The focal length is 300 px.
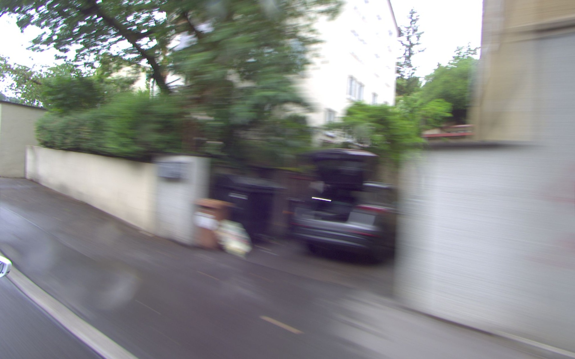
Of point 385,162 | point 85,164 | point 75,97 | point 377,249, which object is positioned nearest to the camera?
point 377,249

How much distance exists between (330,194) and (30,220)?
253 inches

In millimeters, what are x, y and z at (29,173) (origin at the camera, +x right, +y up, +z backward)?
(-10744, 573, -12264)

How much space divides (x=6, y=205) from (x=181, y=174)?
16.9 ft

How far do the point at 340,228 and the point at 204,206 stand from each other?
99.7 inches

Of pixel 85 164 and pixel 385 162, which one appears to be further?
pixel 385 162

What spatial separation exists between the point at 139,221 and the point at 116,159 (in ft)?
6.04

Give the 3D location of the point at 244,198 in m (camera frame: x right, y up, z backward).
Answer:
(-0.89, -0.20, -5.93)

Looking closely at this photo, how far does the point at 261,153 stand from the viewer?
866 cm

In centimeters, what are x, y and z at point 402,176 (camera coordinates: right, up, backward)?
(663, 64, -1721)

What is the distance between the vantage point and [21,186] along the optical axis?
413 inches

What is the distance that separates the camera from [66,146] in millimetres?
8993

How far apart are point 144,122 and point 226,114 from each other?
162 cm

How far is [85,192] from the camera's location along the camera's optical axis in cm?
830

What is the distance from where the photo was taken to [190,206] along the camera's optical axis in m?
5.62

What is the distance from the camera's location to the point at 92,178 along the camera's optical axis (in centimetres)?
797

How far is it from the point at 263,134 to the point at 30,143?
1340 centimetres

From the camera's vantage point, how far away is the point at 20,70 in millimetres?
19704

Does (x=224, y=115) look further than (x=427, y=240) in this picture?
Yes

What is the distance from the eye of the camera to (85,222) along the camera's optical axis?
6313mm

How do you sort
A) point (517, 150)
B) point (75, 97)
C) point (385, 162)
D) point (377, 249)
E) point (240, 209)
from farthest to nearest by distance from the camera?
point (385, 162)
point (75, 97)
point (240, 209)
point (377, 249)
point (517, 150)

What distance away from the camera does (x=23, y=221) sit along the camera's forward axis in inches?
232

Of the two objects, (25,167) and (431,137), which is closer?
(25,167)
